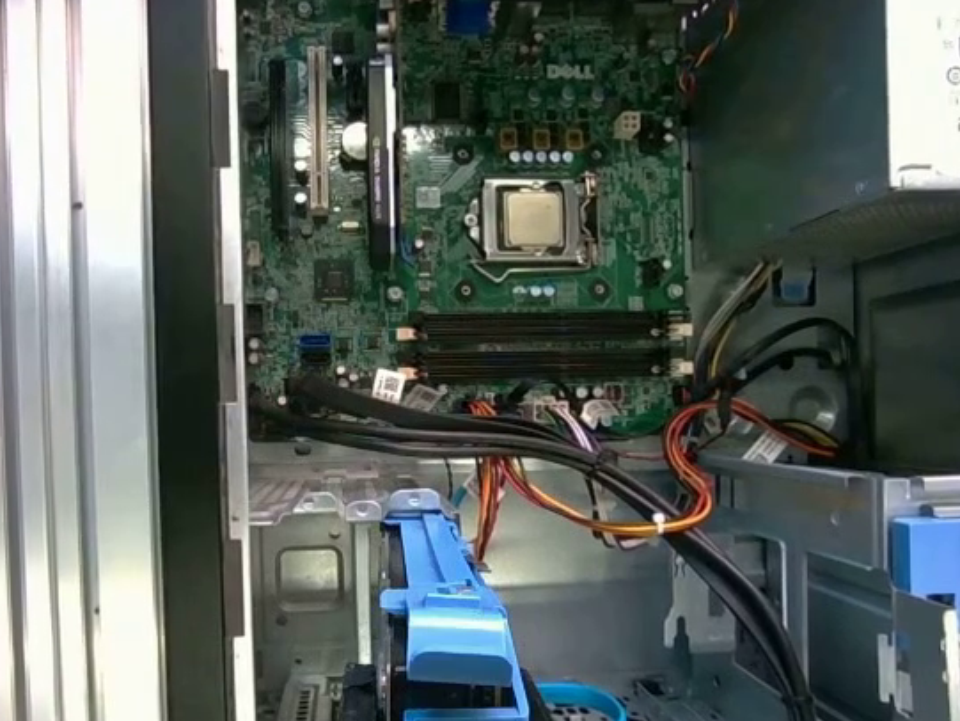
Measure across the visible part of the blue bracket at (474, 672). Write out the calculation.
Physical span ≈ 1.7 cm
Edges: (409, 679), (517, 668)
Apparent span = √((517 - 409)² + (679 - 668)²) = 109 px
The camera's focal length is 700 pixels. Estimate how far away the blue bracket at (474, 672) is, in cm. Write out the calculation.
Depth = focal length · physical span / apparent span = 700 · 1.7 / 109 = 10.9 cm
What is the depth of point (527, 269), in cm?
38.2
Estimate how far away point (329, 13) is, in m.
0.376
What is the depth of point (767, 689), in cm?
32.7
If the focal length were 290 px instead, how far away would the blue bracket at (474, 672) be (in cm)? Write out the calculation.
Depth = focal length · physical span / apparent span = 290 · 1.7 / 109 = 4.5 cm
